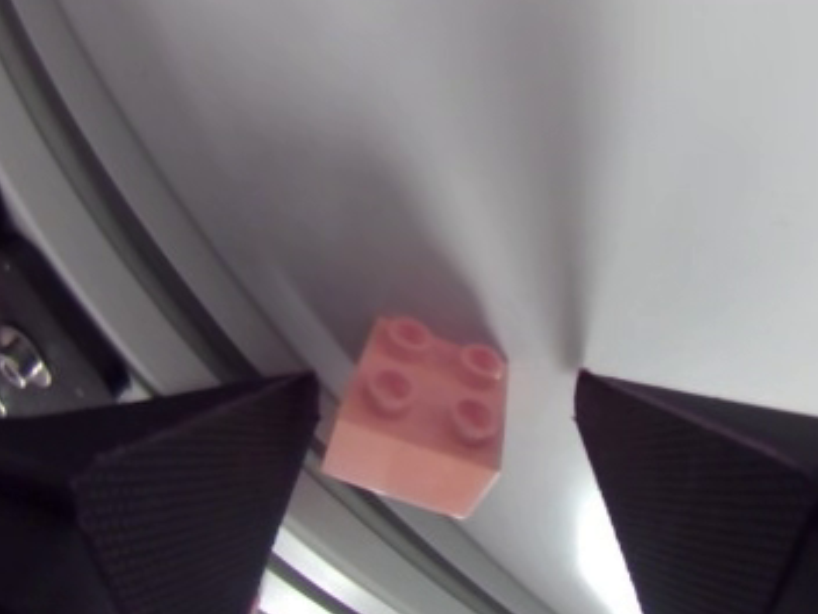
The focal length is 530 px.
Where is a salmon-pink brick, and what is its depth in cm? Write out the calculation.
Location: (412, 415)
Opposite edges: (345, 388), (503, 444)
Span in the image = √((503 − 345)² + (444 − 388)²) = 168 px
Real span ≈ 3.1 cm
Depth = focal length × real span ÷ span in the image = 530 × 3.1 ÷ 168 = 9.8 cm
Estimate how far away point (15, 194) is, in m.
0.067
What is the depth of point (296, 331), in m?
0.121
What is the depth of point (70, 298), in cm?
7.4
